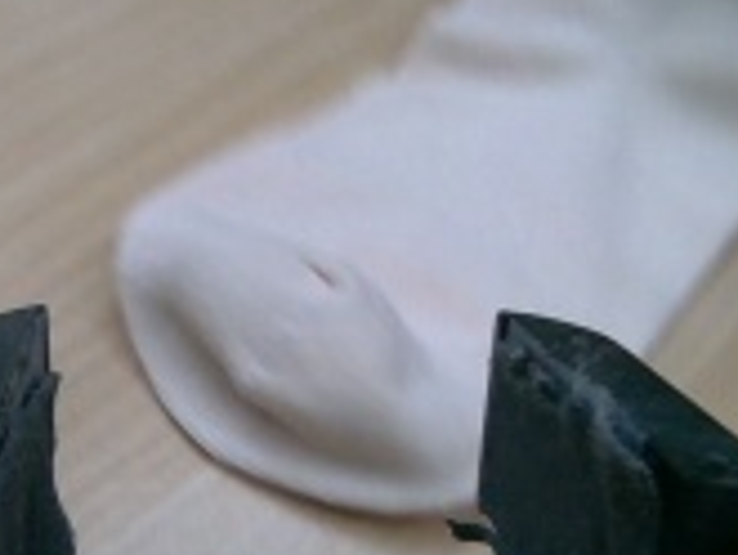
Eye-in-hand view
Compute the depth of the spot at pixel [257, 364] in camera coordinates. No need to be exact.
Roughly 15 centimetres.
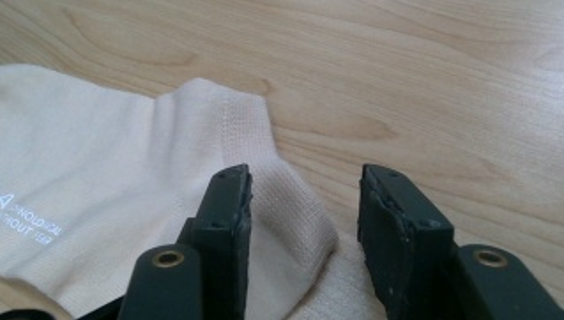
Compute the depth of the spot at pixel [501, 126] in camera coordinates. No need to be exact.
Roughly 13 centimetres.
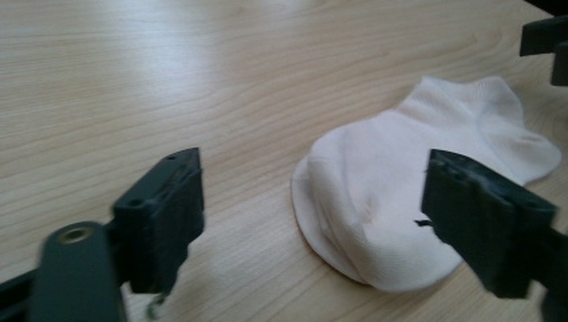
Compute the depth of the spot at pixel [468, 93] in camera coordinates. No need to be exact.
Roughly 20 centimetres.
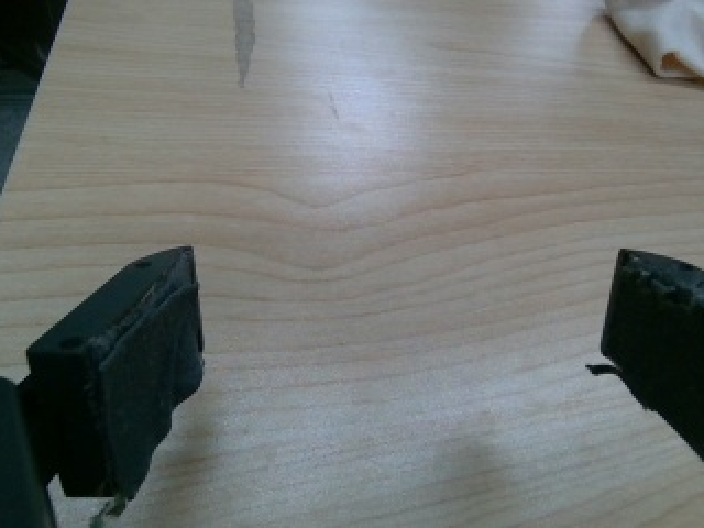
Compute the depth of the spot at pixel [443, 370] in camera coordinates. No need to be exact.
Roughly 12 centimetres.
